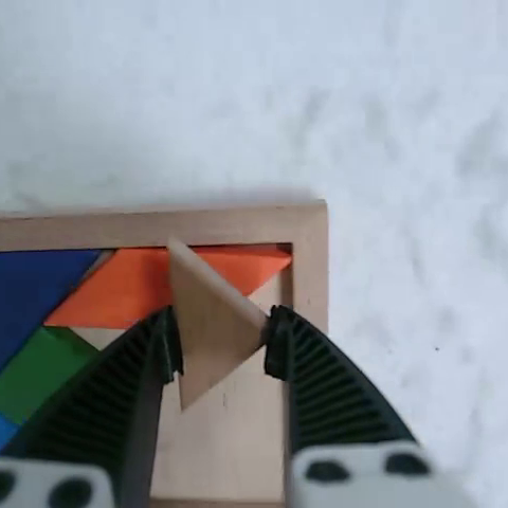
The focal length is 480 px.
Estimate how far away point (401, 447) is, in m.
0.081
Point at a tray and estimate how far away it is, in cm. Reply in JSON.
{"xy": [309, 266], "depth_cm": 13.0}
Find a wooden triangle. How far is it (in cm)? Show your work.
Location: (202, 333)
Edge pixels: (178, 323), (265, 316)
Apparent size = √((265 − 178)² + (323 − 316)²) = 87 px
Actual size ≈ 2.3 cm
Depth = focal length × actual size ÷ apparent size = 480 × 2.3 ÷ 87 = 12.7 cm
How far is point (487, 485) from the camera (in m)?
0.159
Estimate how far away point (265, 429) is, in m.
0.157
